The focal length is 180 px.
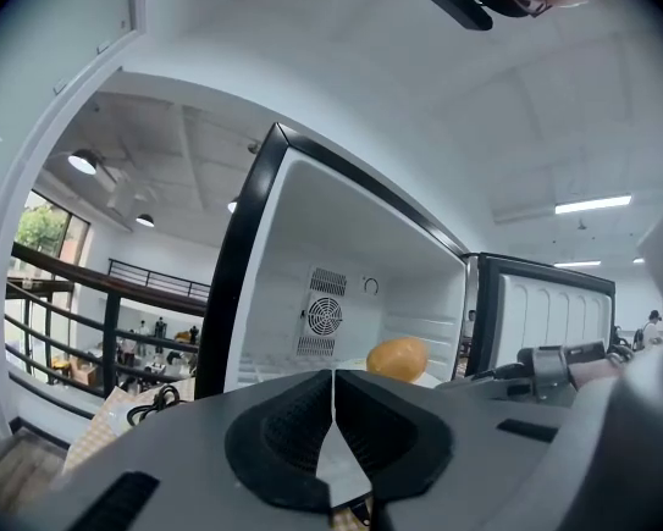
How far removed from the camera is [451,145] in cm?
228.7

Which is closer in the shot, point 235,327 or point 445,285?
point 235,327

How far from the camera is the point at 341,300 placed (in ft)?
1.354

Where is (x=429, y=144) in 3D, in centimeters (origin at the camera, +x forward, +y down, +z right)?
(194.9, -153.4, 120.8)

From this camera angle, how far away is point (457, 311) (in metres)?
0.311

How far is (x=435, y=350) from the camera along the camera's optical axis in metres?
0.321

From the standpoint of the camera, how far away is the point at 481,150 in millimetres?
2155

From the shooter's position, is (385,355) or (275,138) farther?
(385,355)

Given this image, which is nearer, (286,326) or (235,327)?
(235,327)

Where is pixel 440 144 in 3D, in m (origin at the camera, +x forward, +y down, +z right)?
(2.116, -1.704, 1.489)

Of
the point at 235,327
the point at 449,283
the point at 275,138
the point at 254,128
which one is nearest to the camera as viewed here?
the point at 235,327

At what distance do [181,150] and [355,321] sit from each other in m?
3.384

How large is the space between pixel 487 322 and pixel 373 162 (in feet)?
4.739

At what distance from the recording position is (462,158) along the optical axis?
2.459 meters

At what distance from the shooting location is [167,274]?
3.437 m

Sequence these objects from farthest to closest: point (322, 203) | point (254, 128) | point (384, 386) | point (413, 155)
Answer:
point (413, 155)
point (254, 128)
point (322, 203)
point (384, 386)

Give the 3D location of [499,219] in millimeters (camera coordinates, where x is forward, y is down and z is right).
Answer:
(3113, -1068, 3604)

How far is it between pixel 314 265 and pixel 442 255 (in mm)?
249

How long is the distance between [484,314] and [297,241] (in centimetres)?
38.4

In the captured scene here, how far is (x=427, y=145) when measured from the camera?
1926 millimetres

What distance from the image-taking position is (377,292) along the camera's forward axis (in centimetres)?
47.2

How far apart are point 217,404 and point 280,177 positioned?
0.522ft

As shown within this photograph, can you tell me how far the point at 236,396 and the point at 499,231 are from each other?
510.1cm
